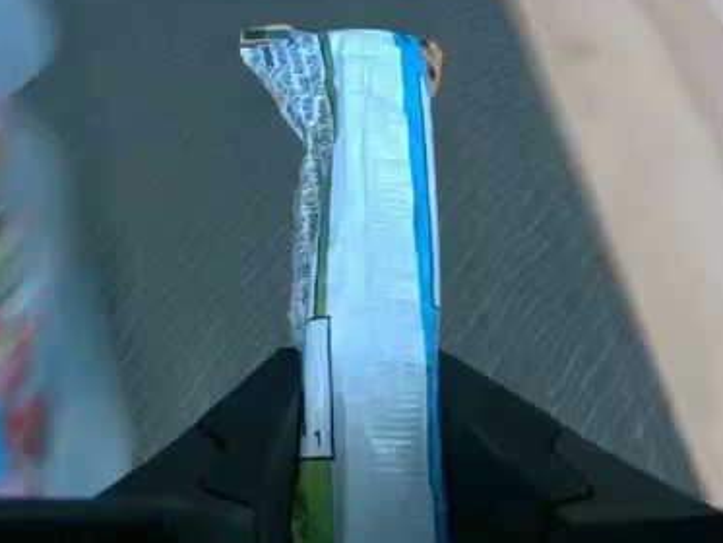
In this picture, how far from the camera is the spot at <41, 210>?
Roughly 26.7 cm.
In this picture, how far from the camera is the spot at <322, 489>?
Roughly 8.3 cm.
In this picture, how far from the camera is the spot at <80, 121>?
Roughly 28.0 cm.
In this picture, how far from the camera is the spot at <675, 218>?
Roughly 26.1 cm.
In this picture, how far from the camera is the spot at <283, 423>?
Roughly 7.8 cm.
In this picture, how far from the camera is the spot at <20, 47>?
Roughly 28.8 cm.
